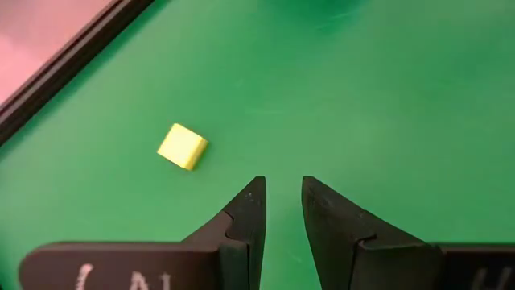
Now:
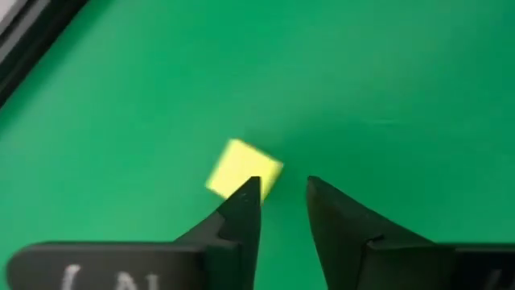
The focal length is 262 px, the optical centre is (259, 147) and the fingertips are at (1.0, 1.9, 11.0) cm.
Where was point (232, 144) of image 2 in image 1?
[174, 124]
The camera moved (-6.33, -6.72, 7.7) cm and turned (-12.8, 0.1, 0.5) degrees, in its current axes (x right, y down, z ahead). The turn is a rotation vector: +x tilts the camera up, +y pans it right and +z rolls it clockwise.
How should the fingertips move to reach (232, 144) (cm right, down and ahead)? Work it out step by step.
Same point in image 1: (174, 124)
Lens distortion: small
Corrected for the turn = (174, 124) rotated by (12.8, -0.1, -0.5) degrees = (169, 64)
Parallax in y = 64 − 144 = -80 px
Pixels from centre = 64 − 147 = -83 px
Depth = (focal length × move down − pixels from centre × move ahead) / parallax = (262 × (-6.72) − (-83) × 7.7) / (-80) = (-1760.64 − (-639.1)) / (-80) = -1121.54 / (-80) = 14.0 cm
Right of the camera = (x − centre x) × depth / focal length = (232 − 259) × 14.0 / 262 = -1.4 cm
Down from the camera = (y − centre y) × depth / focal length = (144 − 147) × 14.0 / 262 = -0.2 cm
Offset = (right, down, depth) − fingertips = (-1.4, -0.2, 14.0) − (1.0, 1.9, 11.0) = (-2.4, -2.1, 3.0) cm
Between the fingers? no
